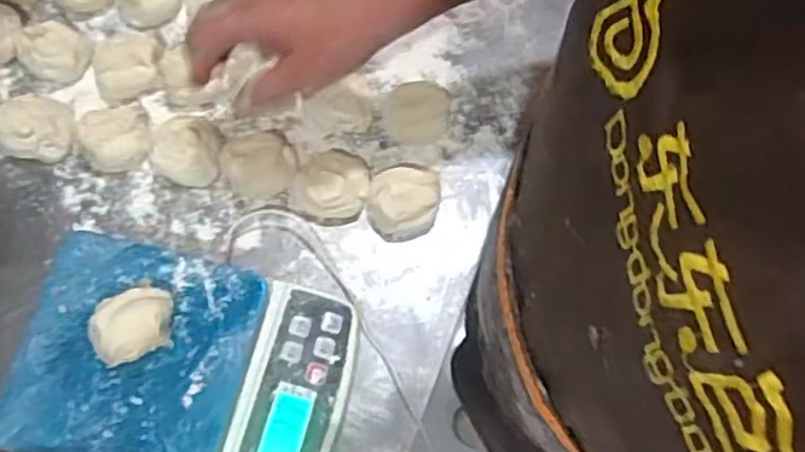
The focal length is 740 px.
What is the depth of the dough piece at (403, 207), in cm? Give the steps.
Opposite edges: (403, 163), (403, 242)
True span ≈ 6.1 cm
Span in pixels = 242 - 163 = 79 px
Depth = focal length × true span / span in pixels = 740 × 6.1 / 79 = 57.1 cm
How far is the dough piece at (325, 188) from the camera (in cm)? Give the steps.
Opposite edges: (290, 187), (369, 187)
True span ≈ 6.2 cm
Span in pixels = 369 - 290 = 79 px
Depth = focal length × true span / span in pixels = 740 × 6.2 / 79 = 58.1 cm
